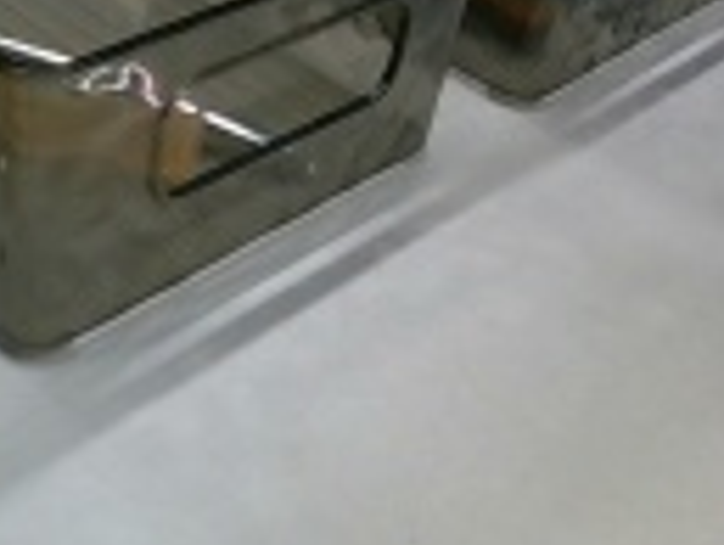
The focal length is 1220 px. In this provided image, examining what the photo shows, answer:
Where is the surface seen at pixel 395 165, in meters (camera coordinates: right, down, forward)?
(0.009, -0.030, 0.351)

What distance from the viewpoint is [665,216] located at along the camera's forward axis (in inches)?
14.07

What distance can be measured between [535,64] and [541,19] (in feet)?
0.05

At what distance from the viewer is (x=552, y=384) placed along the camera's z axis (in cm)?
29.6

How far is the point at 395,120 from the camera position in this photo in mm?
332

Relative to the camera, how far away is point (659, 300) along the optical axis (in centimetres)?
32.8

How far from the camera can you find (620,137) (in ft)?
1.26

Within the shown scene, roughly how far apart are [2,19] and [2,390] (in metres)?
0.15

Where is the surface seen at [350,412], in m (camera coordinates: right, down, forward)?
(-0.003, 0.032, 0.275)

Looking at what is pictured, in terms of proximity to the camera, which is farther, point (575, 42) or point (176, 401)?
point (575, 42)

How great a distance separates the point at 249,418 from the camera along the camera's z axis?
0.27 meters

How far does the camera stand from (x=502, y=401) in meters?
0.29

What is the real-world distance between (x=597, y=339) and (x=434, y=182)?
68 mm

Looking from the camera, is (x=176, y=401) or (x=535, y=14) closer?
(x=176, y=401)

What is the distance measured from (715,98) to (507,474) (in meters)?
0.19

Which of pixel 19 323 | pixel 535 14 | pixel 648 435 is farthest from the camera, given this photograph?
pixel 535 14

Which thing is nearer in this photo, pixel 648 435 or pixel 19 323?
pixel 19 323

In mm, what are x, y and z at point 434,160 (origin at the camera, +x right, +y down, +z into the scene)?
(20, -32, 357)

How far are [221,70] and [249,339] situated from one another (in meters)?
0.07

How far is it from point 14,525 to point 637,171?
0.718 ft

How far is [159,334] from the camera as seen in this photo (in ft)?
0.93

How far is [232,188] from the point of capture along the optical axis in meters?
0.29

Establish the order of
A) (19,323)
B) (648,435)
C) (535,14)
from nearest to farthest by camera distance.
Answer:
(19,323)
(648,435)
(535,14)
